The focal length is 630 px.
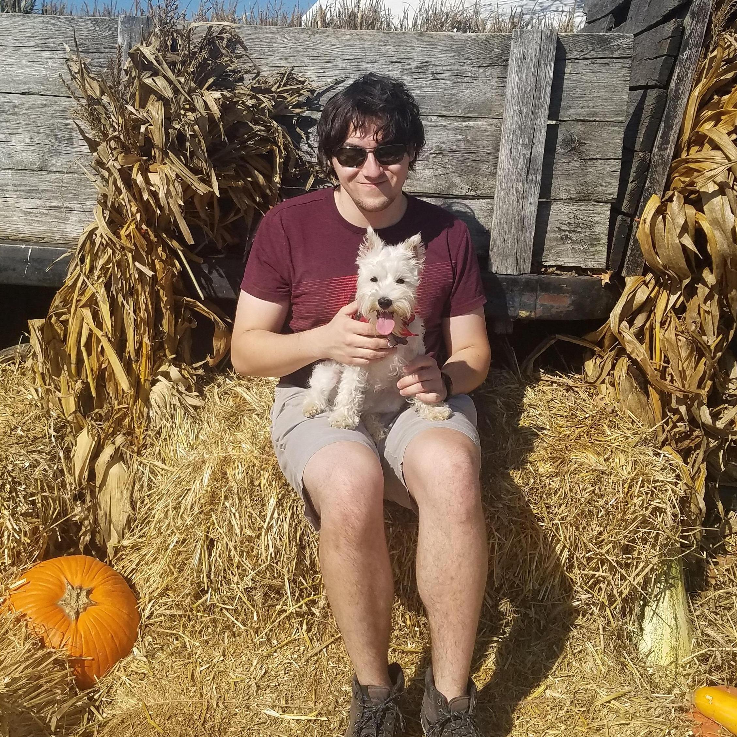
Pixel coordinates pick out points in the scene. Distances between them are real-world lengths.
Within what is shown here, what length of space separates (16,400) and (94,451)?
527mm

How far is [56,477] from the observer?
303cm

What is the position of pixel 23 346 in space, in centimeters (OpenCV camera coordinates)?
(-196, -13, 356)

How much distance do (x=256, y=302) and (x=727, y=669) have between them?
270 cm

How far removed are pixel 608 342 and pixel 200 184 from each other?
2295mm

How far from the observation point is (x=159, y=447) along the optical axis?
314 cm

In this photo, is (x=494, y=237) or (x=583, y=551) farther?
(x=494, y=237)

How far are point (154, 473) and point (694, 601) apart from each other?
2.79 meters

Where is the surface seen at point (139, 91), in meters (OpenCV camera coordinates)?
(-1.09, -1.33, 3.00)

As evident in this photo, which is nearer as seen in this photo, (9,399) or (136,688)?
(136,688)

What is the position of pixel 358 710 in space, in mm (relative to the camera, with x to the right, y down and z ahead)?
(-36, 1224, 2242)

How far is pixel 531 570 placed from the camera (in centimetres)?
284

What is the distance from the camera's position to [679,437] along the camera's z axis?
10.6 feet

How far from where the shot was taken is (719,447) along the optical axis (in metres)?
3.20

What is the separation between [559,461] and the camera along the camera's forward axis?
9.80 ft

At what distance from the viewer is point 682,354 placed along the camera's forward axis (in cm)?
315

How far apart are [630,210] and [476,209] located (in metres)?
0.82

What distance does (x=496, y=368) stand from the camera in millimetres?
3707

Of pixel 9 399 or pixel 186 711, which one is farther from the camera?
pixel 9 399

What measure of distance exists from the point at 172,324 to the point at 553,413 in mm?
2044

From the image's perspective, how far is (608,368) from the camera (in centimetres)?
344
